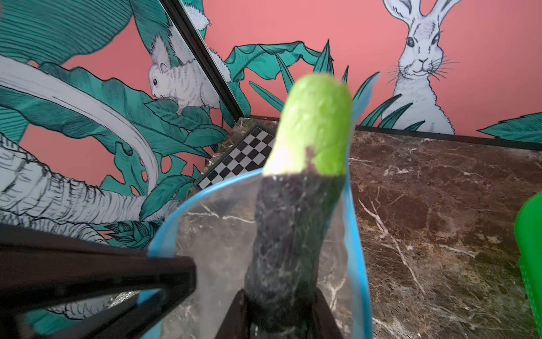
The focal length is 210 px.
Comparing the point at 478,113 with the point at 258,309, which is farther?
the point at 478,113

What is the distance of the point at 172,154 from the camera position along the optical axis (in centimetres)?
61.2

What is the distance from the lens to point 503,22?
0.285 m

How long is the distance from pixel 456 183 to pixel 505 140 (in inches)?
5.52

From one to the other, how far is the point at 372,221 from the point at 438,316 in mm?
147

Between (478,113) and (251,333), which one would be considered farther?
(478,113)

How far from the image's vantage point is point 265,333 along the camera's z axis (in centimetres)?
7.4

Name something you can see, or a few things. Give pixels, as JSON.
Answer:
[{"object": "eggplant", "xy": [289, 229]}]

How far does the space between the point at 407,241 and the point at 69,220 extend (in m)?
0.676

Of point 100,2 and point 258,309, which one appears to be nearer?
point 258,309

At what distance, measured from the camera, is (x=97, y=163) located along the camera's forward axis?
0.479 m

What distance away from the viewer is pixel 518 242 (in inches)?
9.07

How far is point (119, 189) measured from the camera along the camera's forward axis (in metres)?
0.521

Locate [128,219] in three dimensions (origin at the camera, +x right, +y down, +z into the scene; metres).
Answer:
(-0.375, 0.124, 0.549)

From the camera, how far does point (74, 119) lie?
437 millimetres

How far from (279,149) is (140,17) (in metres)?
0.614

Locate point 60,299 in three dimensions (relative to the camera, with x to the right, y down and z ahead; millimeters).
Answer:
(-66, 38, 64)

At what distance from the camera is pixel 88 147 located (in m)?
0.462
